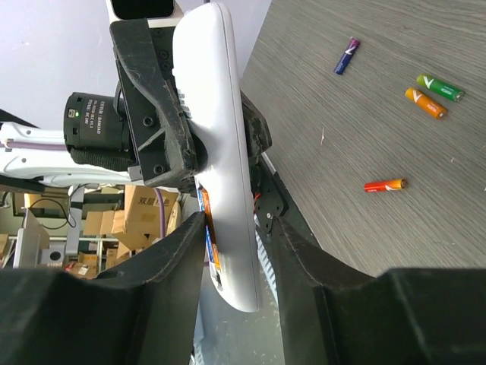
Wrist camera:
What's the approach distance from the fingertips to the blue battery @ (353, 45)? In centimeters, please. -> About 26.8cm.
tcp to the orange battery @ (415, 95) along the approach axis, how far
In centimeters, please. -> 15.4cm from the fingertips.
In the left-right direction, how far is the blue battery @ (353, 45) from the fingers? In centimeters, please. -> That's 13.1cm right.
